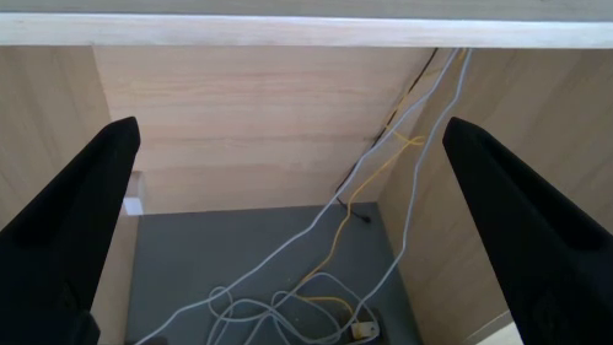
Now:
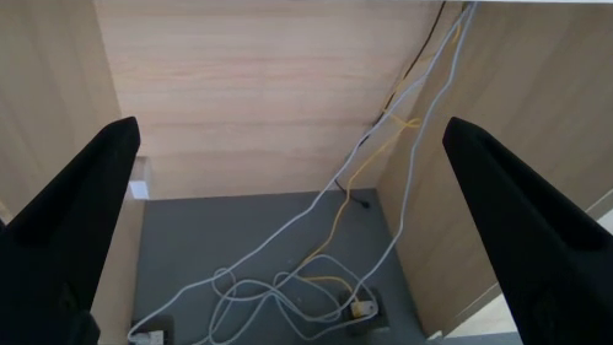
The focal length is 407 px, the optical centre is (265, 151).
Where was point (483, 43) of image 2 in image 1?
[491, 60]
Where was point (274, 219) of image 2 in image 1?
[272, 235]
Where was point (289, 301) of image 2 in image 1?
[287, 322]
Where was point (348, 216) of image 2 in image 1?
[348, 232]
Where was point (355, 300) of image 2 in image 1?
[356, 321]
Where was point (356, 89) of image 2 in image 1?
[358, 103]
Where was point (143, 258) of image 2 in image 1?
[136, 277]
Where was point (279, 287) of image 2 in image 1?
[277, 307]
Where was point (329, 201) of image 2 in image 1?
[330, 217]
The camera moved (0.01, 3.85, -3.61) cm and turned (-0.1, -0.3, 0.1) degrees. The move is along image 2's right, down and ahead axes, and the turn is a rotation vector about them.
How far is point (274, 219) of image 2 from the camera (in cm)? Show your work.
Same point in image 1: (272, 235)
Lens distortion: small
Without the rotation = (272, 235) rotated by (0.1, 0.3, -0.1) degrees = (274, 234)
Parallax in y = 234 - 219 = 15 px
Pixels from centre = 234 - 151 = 83 px
Depth = (focal length * move down - pixels from centre * move ahead) / parallax = (407 * 3.85 - 83 * (-3.61)) / 15 = (1566.95 - (-299.63)) / 15 = 1866.58 / 15 = 124.4 cm
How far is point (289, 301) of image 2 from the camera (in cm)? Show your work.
Same point in image 1: (287, 322)
Lens distortion: small
Without the rotation = (287, 322) rotated by (0.1, 0.3, -0.1) degrees = (289, 321)
Parallax in y = 321 - 301 = 20 px
Pixels from centre = 321 - 151 = 170 px
Depth = (focal length * move down - pixels from centre * move ahead) / parallax = (407 * 3.85 - 170 * (-3.61)) / 20 = (1566.95 - (-613.7)) / 20 = 2180.65 / 20 = 109.0 cm
